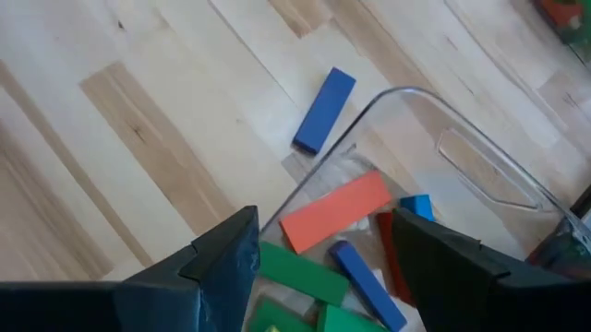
- Camera frame vertical offset sign from the gripper axis for the blue bar: Up
- jaw tips to the blue bar forward along the gripper's axis: 16 centimeters
